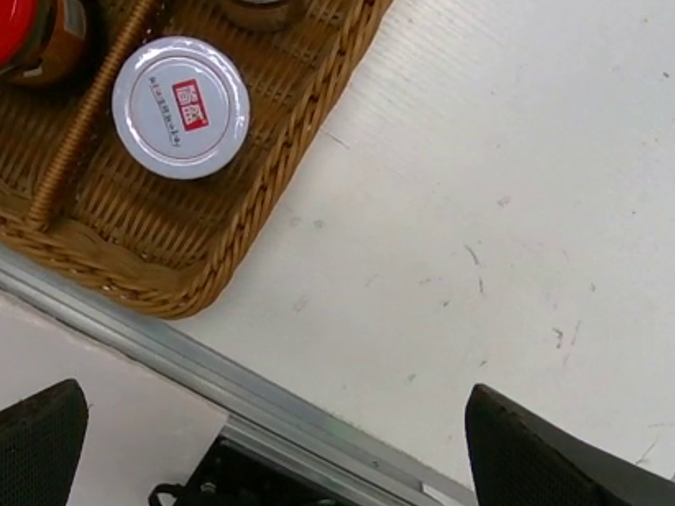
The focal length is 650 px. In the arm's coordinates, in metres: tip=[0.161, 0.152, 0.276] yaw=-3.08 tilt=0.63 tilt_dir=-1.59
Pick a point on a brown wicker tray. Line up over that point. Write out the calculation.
Brown wicker tray: pixel (101, 225)
Where the gripper would land: (268, 241)
Error right in the picture ≈ -0.101 m
Error up in the picture ≈ 0.011 m
Picture right, in the arm's axes = (cos(yaw), sin(yaw)) = (cos(-3.08), sin(-3.08)) = (-0.998, -0.062)
Picture up, in the arm's axes = (-sin(yaw), cos(yaw)) = (0.062, -0.998)
Move = error right * picture right + error up * picture up = -0.101 * (-0.998, -0.062) + 0.011 * (0.062, -0.998) = (0.101, -0.005) m
Target = tip + move = (0.161, 0.152) + (0.101, -0.005) = (0.262, 0.147) m
Length of the move = sqrt(0.101^2 + (-0.005)^2) = 0.101 m
Lined up before the move (within 0.02 m)? 0.101 >= 0.02, so no
